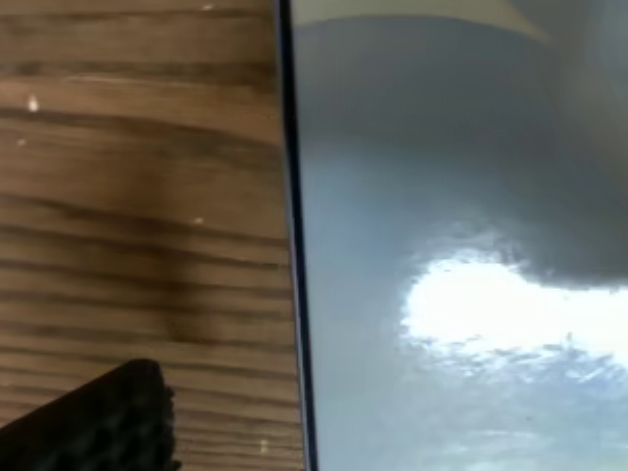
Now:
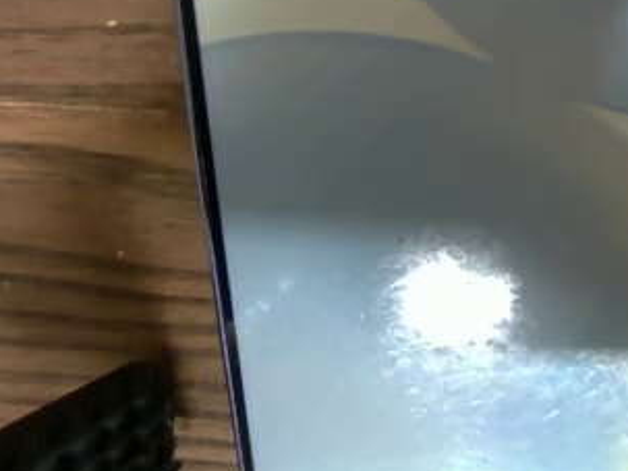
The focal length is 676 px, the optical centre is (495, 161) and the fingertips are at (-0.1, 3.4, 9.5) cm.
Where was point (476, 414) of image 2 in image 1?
[525, 373]
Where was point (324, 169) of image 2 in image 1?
[394, 141]
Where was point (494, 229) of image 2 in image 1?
[547, 197]
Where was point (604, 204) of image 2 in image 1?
out of view
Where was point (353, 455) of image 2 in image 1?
[403, 412]
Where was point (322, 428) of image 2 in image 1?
[375, 386]
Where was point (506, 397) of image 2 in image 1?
[553, 356]
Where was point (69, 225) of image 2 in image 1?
[154, 193]
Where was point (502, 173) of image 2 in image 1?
[558, 144]
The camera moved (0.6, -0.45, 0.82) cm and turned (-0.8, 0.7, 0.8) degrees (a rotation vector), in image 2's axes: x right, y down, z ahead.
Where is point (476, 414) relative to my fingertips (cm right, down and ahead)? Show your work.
Same point in image 1: (525, 373)
Lens distortion: small
Without the rotation = (525, 373) rotated by (0.8, -0.7, -0.8) degrees = (519, 362)
Shift in y = 362 − 414 = -52 px
Pixels from centre = 362 − 161 = 201 px
Depth = (focal length × move down − pixels from centre × move ahead) ÷ shift = (676 × (-0.45) − 201 × 0.82) ÷ (-52) = (-304.2 − 164.82) ÷ (-52) = -469.02 ÷ (-52) = 9.0 cm
Right of the camera = (x − centre x) × depth ÷ focal length = (476 − 495) × 9.0 ÷ 676 = -0.3 cm
Down from the camera = (y − centre y) × depth ÷ focal length = (414 − 161) × 9.0 ÷ 676 = 3.4 cm
From the fingertips = (right, down, depth) − fingertips = (-0.3, 3.4, 9.0) − (-0.1, 3.4, 9.5) = (-0.2, 0.0, -0.5) cm
Between the fingers? yes
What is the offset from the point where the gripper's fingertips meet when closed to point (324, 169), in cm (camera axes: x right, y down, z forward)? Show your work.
Same point in image 1: (394, 141)
Lens distortion: small
Without the rotation = (394, 141) rotated by (0.8, -0.7, -0.8) degrees = (385, 133)
Shift in x = 385 − 324 = 61 px
Pixels from centre = 385 − 495 = -110 px
Depth = (focal length × move right − pixels from centre × move ahead) ÷ shift = (676 × 0.6 − (-110) × 0.82) ÷ 61 = (405.6 − (-90.2)) ÷ 61 = 495.8 ÷ 61 = 8.1 cm
Right of the camera = (x − centre x) × depth ÷ focal length = (324 − 495) × 8.1 ÷ 676 = -2.0 cm
Down from the camera = (y − centre y) × depth ÷ focal length = (169 − 161) × 8.1 ÷ 676 = 0.1 cm
From the fingertips = (right, down, depth) − fingertips = (-2.0, 0.1, 8.1) − (-0.1, 3.4, 9.5) = (-1.9, -3.3, -1.4) cm
Between the fingers? no
